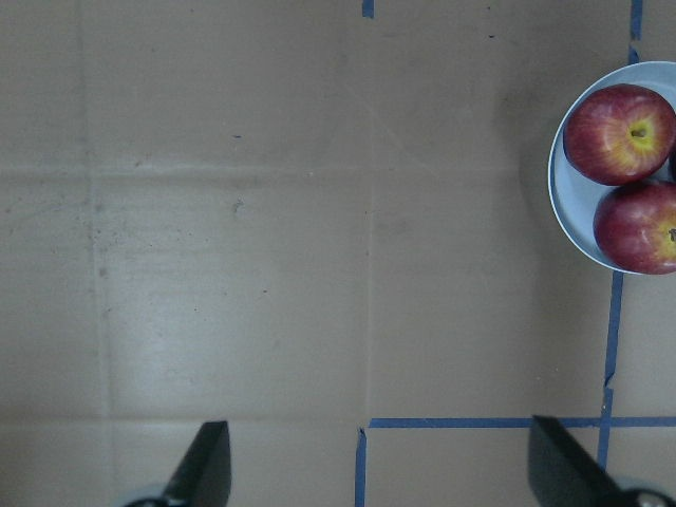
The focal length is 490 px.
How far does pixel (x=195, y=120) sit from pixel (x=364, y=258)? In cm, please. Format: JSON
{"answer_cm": 19.5}
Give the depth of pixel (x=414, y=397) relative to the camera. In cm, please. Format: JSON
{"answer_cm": 47.1}
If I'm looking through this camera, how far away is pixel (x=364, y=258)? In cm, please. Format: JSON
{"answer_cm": 45.3}
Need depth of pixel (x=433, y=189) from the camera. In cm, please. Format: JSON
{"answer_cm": 44.6}
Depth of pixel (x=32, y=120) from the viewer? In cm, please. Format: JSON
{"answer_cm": 43.0}
